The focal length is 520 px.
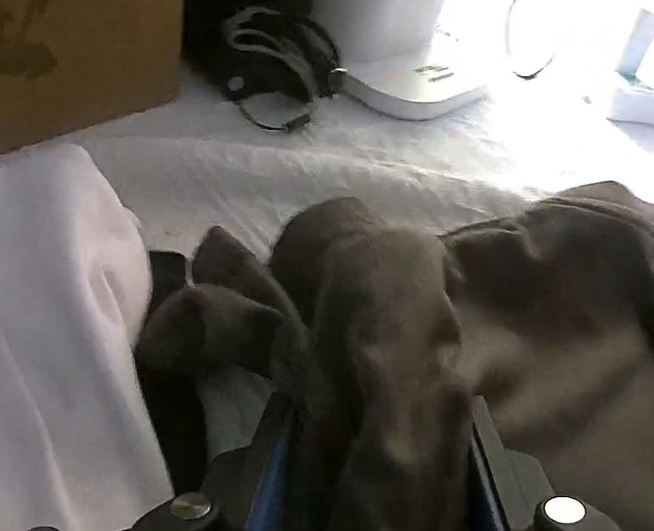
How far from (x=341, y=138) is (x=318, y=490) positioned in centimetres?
17.2

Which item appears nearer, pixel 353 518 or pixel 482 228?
pixel 353 518

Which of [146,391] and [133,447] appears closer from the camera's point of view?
[133,447]

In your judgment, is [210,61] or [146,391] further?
[210,61]

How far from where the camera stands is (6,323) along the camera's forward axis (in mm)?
116

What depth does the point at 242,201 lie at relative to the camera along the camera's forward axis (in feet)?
0.65

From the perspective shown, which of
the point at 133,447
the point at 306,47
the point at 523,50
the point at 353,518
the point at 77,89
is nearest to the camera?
the point at 353,518

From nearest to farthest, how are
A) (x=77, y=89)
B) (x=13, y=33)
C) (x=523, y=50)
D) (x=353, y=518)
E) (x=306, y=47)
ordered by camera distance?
(x=353, y=518)
(x=13, y=33)
(x=77, y=89)
(x=306, y=47)
(x=523, y=50)

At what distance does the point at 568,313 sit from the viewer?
0.524 ft

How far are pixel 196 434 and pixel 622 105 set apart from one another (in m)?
0.33

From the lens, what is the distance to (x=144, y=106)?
0.747 ft

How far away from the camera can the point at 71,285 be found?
0.12 metres

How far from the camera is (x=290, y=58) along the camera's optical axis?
0.23 meters

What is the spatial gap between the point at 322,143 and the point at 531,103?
15.5cm

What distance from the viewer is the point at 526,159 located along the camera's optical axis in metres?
0.26

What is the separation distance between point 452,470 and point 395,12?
0.775ft

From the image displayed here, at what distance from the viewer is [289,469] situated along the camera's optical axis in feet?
0.33

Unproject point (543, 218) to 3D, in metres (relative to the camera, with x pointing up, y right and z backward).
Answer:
(0.017, 0.076, -0.171)

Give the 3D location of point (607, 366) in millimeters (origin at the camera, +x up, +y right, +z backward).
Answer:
(-33, 91, -151)

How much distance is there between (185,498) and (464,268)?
0.361ft

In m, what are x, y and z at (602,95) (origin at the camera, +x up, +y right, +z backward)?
(0.120, 0.187, -0.310)

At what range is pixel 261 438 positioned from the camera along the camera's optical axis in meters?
0.10

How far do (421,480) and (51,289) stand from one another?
9.8cm
